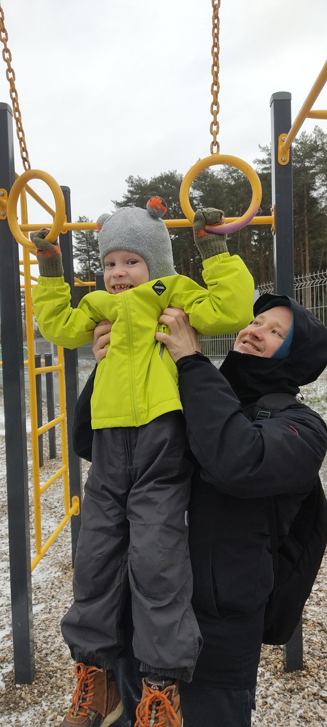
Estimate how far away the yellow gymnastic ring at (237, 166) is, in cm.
153.2
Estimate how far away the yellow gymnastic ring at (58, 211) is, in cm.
150.0
